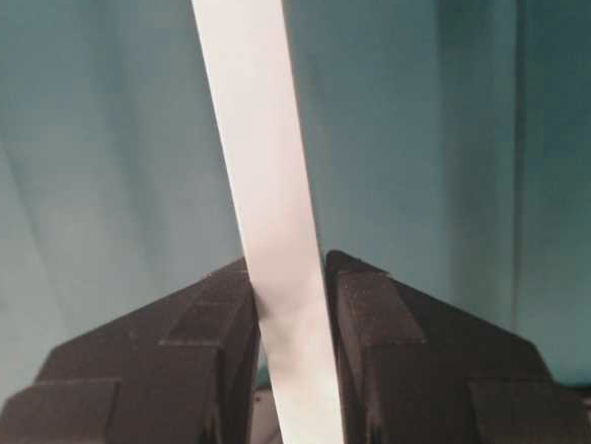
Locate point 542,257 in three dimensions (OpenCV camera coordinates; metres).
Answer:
(0.170, 0.025, 0.453)

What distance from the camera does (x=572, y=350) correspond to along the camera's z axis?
484 mm

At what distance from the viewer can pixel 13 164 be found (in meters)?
0.433

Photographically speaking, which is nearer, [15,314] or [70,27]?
[70,27]

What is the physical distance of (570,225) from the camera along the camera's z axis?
44.2 centimetres

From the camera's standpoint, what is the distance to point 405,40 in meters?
0.400

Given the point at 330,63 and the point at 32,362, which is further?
the point at 32,362

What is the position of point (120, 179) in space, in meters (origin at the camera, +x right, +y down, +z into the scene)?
(-0.116, -0.028, 0.438)

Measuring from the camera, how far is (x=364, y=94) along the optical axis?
1.358 ft

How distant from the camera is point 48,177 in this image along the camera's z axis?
437 mm

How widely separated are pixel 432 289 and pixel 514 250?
0.202 feet

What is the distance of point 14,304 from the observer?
0.477m

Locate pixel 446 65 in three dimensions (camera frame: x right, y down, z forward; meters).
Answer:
(0.092, -0.096, 0.404)

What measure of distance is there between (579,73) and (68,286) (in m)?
0.368

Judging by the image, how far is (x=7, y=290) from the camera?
47.2 centimetres

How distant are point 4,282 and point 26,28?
0.181m

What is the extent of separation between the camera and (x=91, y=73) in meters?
0.410

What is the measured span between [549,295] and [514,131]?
0.416 feet

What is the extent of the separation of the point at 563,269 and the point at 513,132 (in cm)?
10.9

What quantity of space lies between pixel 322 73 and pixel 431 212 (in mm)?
117
